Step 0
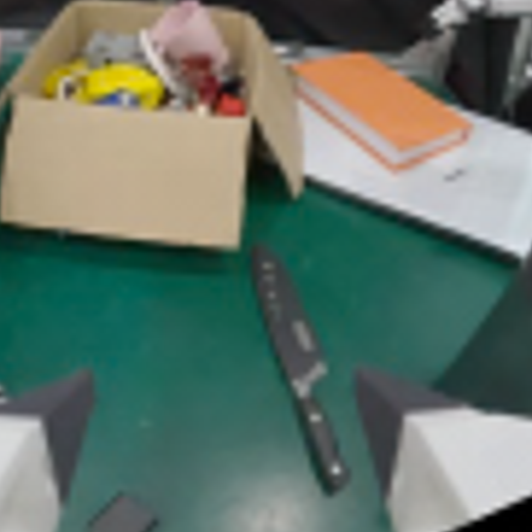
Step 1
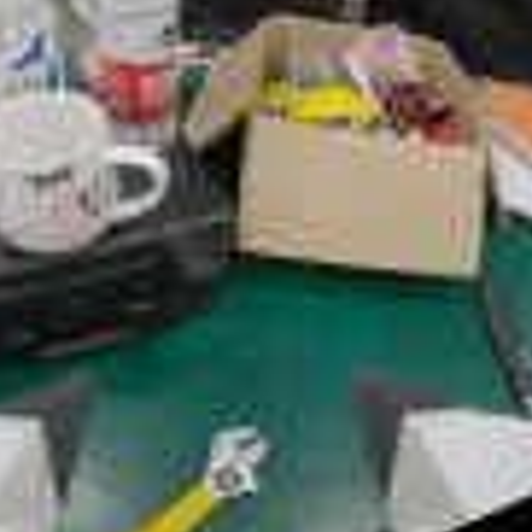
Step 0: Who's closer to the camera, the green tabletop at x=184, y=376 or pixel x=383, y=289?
The green tabletop at x=184, y=376
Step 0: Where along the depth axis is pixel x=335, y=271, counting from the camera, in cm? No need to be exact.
53 centimeters
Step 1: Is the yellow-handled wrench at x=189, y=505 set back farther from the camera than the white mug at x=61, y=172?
Yes
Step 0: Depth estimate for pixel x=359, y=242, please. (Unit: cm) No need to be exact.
56 centimeters
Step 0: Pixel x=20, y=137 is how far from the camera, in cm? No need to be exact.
44 centimeters
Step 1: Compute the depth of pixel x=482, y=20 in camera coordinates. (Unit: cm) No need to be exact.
71 centimeters
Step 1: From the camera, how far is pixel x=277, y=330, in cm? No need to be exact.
46 centimeters
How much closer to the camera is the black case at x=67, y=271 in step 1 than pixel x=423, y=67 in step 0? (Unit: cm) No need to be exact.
49 centimeters
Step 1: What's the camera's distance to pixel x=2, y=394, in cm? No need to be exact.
38 centimeters
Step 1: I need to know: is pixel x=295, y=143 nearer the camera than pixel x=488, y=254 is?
Yes
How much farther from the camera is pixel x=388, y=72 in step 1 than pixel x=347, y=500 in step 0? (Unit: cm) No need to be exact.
23 centimeters
